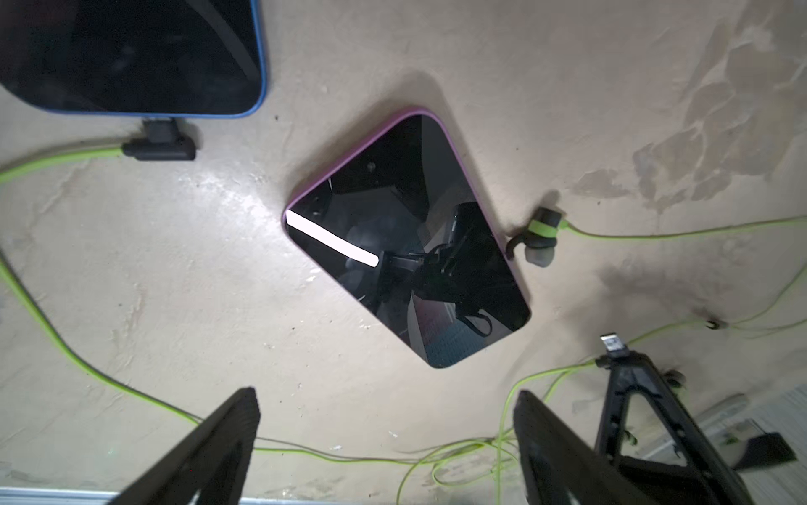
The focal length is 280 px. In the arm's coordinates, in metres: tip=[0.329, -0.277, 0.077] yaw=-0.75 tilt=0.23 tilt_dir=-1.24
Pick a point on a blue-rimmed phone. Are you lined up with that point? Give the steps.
Blue-rimmed phone: pixel (130, 56)
Spot straight below the gripper: (368, 289)
Error right in the image ≈ -0.062 m
Error up in the image ≈ 0.094 m
Image right, in the arm's axes = (cos(yaw), sin(yaw)) = (cos(-0.75), sin(-0.75)) = (0.732, -0.682)
Image up, in the arm's axes = (-sin(yaw), cos(yaw)) = (0.682, 0.732)
Move = error right × image right + error up × image up = -0.062 × (0.732, -0.682) + 0.094 × (0.682, 0.732) = (0.019, 0.111) m
New position = tip + move = (0.329, -0.277) + (0.019, 0.111) = (0.348, -0.166) m
Length of the move = √(0.019² + 0.111²) = 0.113 m
Lined up (within 0.02 m)? 0.113 ≥ 0.02, so no
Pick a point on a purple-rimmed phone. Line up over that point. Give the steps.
Purple-rimmed phone: pixel (407, 235)
Spot straight below the gripper: (368, 289)
Error right in the image ≈ 0.019 m
Error up in the image ≈ 0.028 m
Image right, in the arm's axes = (cos(yaw), sin(yaw)) = (cos(-0.75), sin(-0.75)) = (0.732, -0.682)
Image up, in the arm's axes = (-sin(yaw), cos(yaw)) = (0.682, 0.732)
Move = error right × image right + error up × image up = 0.019 × (0.732, -0.682) + 0.028 × (0.682, 0.732) = (0.033, 0.008) m
New position = tip + move = (0.329, -0.277) + (0.033, 0.008) = (0.362, -0.269) m
Length of the move = √(0.033² + 0.008²) = 0.034 m
Lined up to begin with (within 0.02 m)? 0.034 ≥ 0.02, so no
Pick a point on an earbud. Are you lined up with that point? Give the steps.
Earbud: pixel (541, 235)
Spot straight below the gripper: (368, 289)
Error right in the image ≈ 0.086 m
Error up in the image ≈ 0.022 m
Image right, in the arm's axes = (cos(yaw), sin(yaw)) = (cos(-0.75), sin(-0.75)) = (0.732, -0.682)
Image up, in the arm's axes = (-sin(yaw), cos(yaw)) = (0.682, 0.732)
Move = error right × image right + error up × image up = 0.086 × (0.732, -0.682) + 0.022 × (0.682, 0.732) = (0.078, -0.043) m
New position = tip + move = (0.329, -0.277) + (0.078, -0.043) = (0.407, -0.320) m
Length of the move = √(0.078² + (-0.043)²) = 0.089 m
Lined up (within 0.02 m)? 0.089 ≥ 0.02, so no
